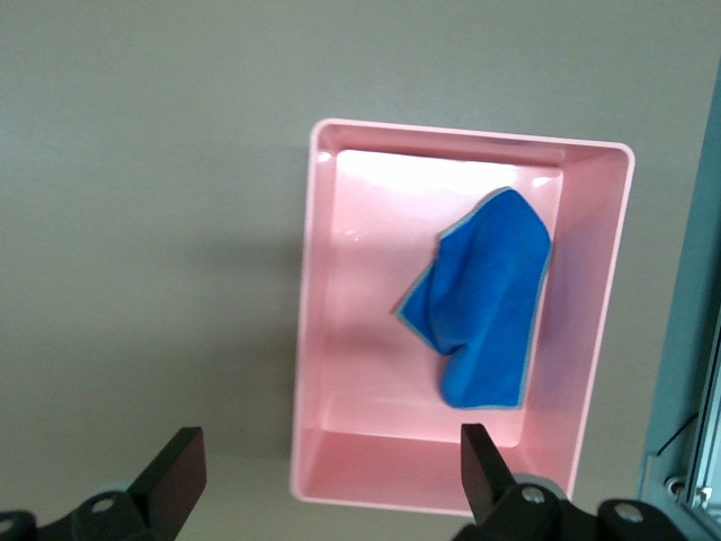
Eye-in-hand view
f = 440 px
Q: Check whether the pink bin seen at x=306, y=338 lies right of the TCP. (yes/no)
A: no
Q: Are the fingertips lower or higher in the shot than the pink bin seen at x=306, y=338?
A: lower
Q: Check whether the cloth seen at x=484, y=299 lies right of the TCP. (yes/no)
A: yes
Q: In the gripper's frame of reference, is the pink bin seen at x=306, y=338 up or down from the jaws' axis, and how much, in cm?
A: 2.1 down
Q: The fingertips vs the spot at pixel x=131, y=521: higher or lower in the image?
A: higher
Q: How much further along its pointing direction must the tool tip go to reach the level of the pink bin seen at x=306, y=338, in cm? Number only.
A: 20.7
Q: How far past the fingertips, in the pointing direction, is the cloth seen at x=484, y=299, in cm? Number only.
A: 22.2
